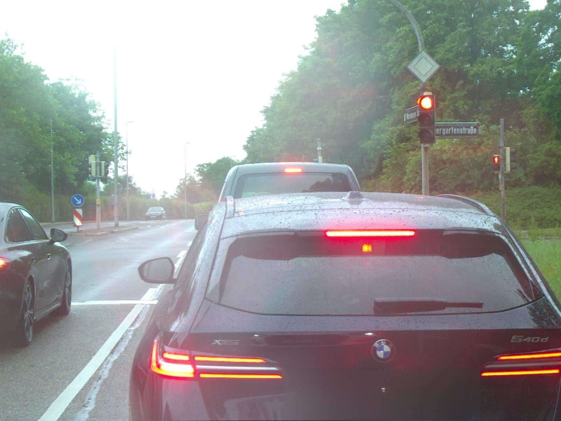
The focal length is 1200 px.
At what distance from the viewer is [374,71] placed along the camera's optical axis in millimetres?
64447

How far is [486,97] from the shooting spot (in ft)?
202

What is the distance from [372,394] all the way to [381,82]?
61.6 m

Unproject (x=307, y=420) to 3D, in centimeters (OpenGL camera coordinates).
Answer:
(9, -72, -418)

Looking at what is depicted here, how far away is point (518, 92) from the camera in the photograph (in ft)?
189

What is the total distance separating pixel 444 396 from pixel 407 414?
0.47 ft

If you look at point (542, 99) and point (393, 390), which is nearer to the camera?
point (393, 390)

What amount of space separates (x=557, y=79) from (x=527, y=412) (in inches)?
1862

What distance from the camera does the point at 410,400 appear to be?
4.16m

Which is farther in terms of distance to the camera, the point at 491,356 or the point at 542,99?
the point at 542,99

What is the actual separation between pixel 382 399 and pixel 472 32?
55318 millimetres

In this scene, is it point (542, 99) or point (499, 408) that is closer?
point (499, 408)

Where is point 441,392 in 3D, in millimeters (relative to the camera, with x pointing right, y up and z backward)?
(557, -624, -4161)

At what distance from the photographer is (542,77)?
59.0 m

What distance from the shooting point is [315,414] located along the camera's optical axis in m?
4.12

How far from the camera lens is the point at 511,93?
2459 inches

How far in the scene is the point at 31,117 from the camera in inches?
3096

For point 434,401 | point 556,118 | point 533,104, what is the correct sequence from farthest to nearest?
point 533,104 > point 556,118 > point 434,401

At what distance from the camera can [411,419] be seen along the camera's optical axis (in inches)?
165

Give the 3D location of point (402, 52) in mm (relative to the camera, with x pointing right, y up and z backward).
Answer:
(6262, 8079, -61879)

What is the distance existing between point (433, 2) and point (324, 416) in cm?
5802

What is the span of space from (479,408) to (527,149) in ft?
156

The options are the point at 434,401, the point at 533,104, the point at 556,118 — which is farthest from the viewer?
the point at 533,104
